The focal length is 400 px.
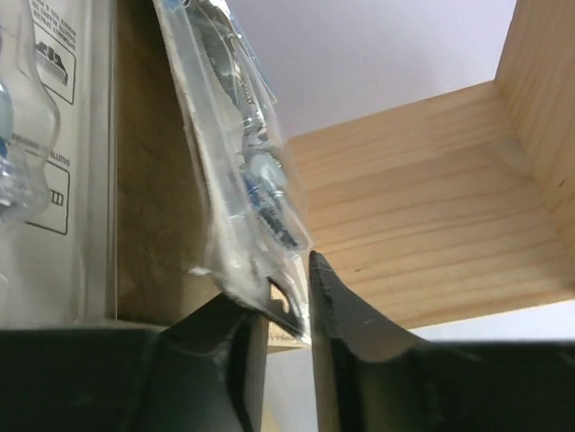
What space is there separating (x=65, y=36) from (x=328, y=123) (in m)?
0.42

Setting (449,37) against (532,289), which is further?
(449,37)

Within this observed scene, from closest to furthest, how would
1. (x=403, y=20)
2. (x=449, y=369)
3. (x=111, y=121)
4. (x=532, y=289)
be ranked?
(x=449, y=369) < (x=111, y=121) < (x=532, y=289) < (x=403, y=20)

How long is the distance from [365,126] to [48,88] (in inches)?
12.66

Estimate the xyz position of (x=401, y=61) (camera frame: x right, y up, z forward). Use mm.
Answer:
(134, 182, 468)

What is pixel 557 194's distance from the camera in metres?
0.29

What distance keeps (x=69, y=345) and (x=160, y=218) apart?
95mm

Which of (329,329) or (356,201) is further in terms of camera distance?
(356,201)

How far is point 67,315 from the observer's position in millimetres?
82

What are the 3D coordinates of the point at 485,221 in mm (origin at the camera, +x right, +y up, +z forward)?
(162, -4, 324)

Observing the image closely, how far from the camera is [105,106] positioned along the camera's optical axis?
0.11 m

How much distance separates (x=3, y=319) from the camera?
0.226 feet

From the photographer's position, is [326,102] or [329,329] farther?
[326,102]

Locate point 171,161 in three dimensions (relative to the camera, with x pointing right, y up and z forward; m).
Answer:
(-0.041, 0.019, 0.142)

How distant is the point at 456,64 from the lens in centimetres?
46.2

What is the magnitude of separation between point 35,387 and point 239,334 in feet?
0.16

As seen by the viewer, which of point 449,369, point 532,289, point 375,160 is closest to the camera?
point 449,369

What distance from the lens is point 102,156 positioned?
0.339 ft

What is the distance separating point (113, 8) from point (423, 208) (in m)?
0.28

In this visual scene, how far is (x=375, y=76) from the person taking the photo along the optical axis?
0.48m

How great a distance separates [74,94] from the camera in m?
0.10

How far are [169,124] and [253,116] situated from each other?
3.6 cm

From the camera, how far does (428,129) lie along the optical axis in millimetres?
361
